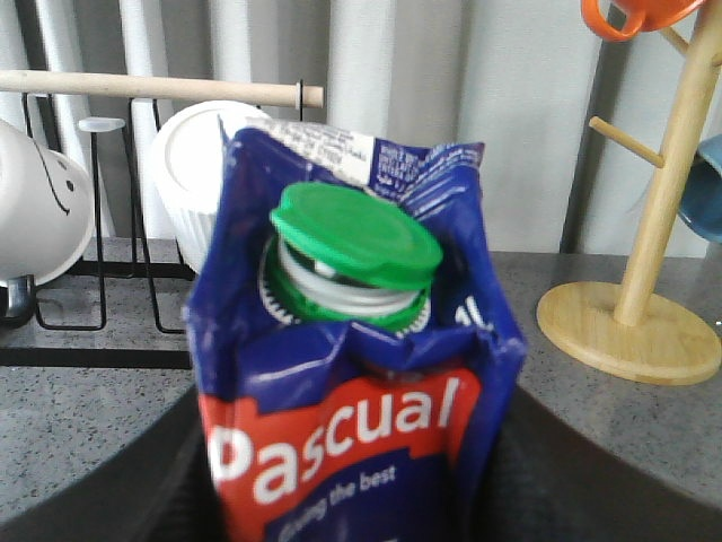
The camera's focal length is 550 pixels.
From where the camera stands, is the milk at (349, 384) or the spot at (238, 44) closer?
the milk at (349, 384)

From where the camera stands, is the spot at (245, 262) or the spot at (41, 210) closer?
the spot at (245, 262)

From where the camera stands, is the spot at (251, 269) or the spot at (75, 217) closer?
the spot at (251, 269)

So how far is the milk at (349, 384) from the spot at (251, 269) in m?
0.022 metres

